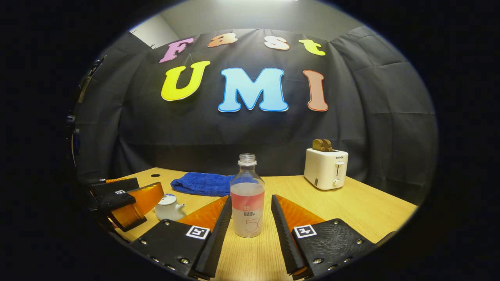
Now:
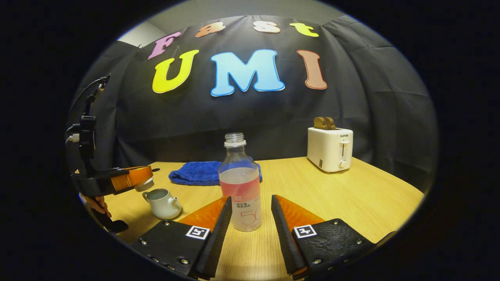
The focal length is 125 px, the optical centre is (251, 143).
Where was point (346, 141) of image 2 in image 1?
[341, 163]
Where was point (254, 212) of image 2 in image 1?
[257, 221]
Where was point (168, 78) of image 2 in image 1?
[177, 86]
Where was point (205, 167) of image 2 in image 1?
[207, 179]
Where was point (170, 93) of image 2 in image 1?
[179, 102]
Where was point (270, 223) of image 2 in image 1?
[270, 230]
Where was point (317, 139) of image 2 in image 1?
[314, 160]
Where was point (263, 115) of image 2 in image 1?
[265, 134]
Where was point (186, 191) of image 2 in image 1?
[189, 200]
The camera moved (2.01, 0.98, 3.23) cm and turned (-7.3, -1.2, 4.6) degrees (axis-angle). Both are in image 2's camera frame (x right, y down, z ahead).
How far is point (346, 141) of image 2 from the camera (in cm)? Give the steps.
Same point in image 1: (341, 163)
Lens distortion: too large to triangulate
Estimated depth ~ 29.0 cm
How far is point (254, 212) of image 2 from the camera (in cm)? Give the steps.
Same point in image 1: (257, 221)
Lens distortion: too large to triangulate
Estimated depth ~ 15.1 cm
